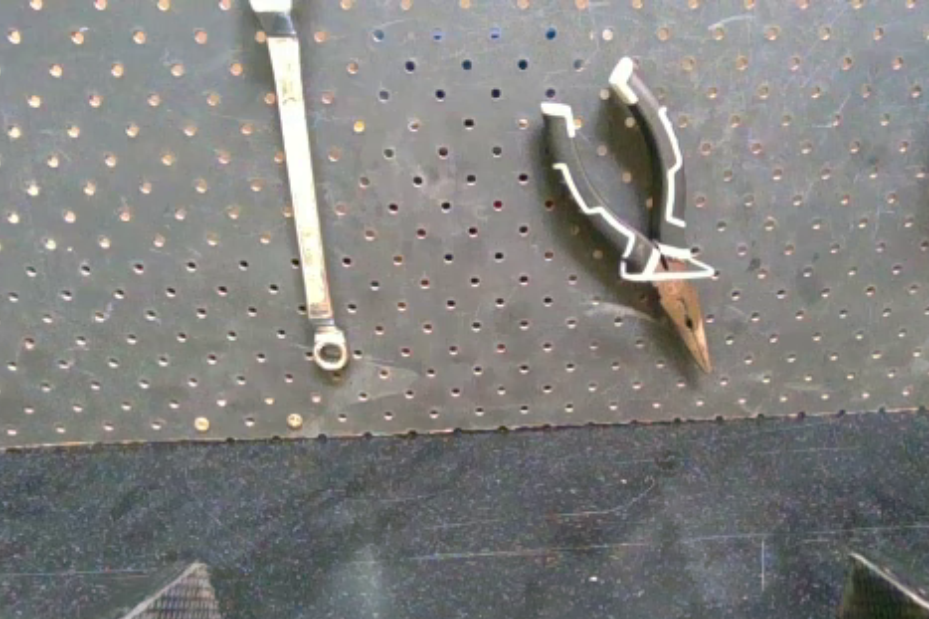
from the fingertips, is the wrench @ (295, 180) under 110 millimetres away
No
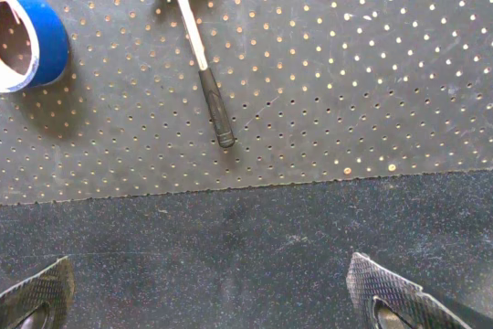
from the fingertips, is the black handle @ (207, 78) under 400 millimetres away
Yes
